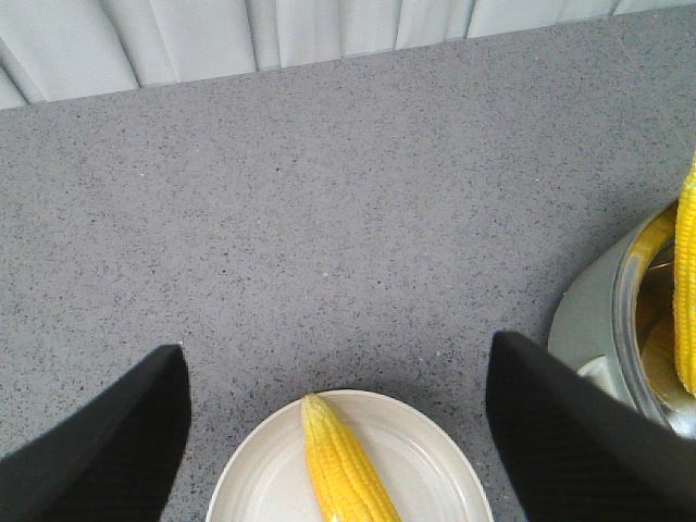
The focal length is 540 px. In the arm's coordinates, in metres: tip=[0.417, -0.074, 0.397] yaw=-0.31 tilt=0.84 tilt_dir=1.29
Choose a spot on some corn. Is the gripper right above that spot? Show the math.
Corn: at (349, 489)
Going straight down, the gripper lands at: (338, 462)
Gap right in the image ≈ 0.006 m
Gap up in the image ≈ -0.017 m
Image right, in the arm's axes = (cos(yaw), sin(yaw)) = (cos(-0.31), sin(-0.31)) = (0.952, -0.305)
Image up, in the arm's axes = (-sin(yaw), cos(yaw)) = (0.305, 0.952)
Move = gap right * image right + gap up * image up = 0.006 * (0.952, -0.305) + (-0.017) * (0.305, 0.952) = (0.001, -0.018) m
Target = tip + move = (0.417, -0.074) + (0.001, -0.018) = (0.418, -0.092) m
Distance to move = sqrt(0.001^2 + (-0.018)^2) = 0.018 m
Lined up (within 0.02 m)? 0.018 < 0.02, so yes
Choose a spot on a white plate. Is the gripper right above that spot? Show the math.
White plate: at (431, 481)
Going straight down, the gripper lands at: (338, 462)
Gap right in the image ≈ 0.067 m
Gap up in the image ≈ -0.010 m
Image right, in the arm's axes = (cos(yaw), sin(yaw)) = (cos(-0.31), sin(-0.31)) = (0.952, -0.305)
Image up, in the arm's axes = (-sin(yaw), cos(yaw)) = (0.305, 0.952)
Move = gap right * image right + gap up * image up = 0.067 * (0.952, -0.305) + (-0.010) * (0.305, 0.952) = (0.061, -0.030) m
Target = tip + move = (0.417, -0.074) + (0.061, -0.030) = (0.478, -0.104) m
Distance to move = sqrt(0.061^2 + (-0.030)^2) = 0.068 m
Lined up (within 0.02 m)? 0.068 >= 0.02, so no
